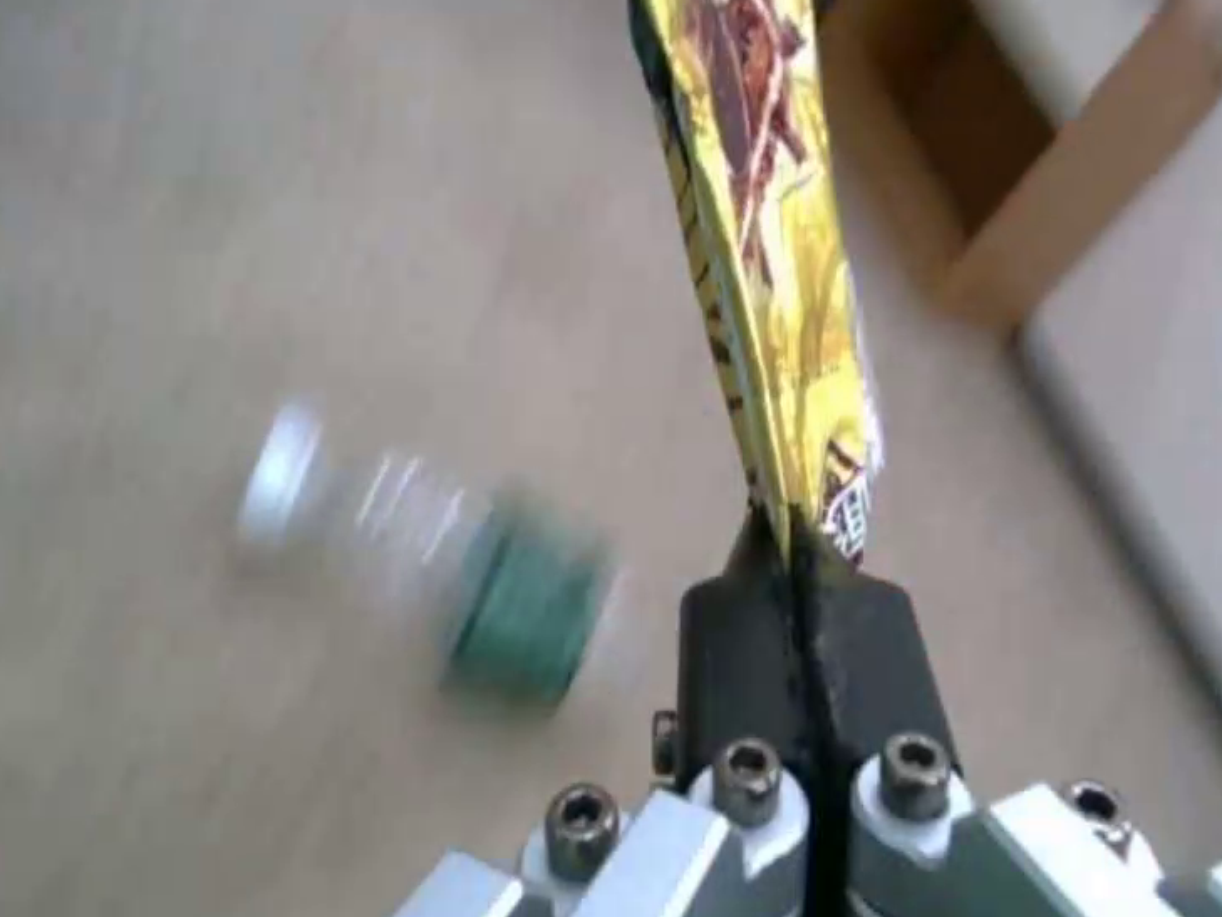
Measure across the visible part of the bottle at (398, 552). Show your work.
Real span ≈ 16.5 cm
Edge pixels: (246, 492), (593, 630)
Span in the image = √((593 − 246)² + (630 − 492)²) = 373 px
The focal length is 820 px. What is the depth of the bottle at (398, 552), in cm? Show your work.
Distance from the camera = focal length × real span / span in the image = 820 × 16.5 / 373 = 36.3 cm
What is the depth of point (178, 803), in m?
0.292
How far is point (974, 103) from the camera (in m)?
1.398
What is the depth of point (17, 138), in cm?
37.2
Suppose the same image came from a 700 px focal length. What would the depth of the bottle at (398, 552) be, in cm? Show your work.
Distance from the camera = focal length × real span / span in the image = 700 × 16.5 / 373 = 31.0 cm
